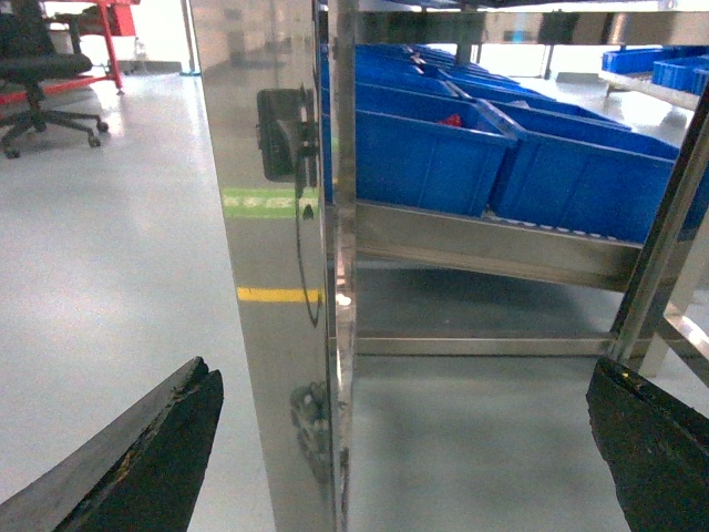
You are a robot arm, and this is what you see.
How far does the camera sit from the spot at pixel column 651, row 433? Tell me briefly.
Roughly 8.0 cm.
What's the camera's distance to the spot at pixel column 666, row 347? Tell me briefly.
That's 82.2 cm.
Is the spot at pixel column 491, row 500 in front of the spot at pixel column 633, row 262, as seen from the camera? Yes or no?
yes
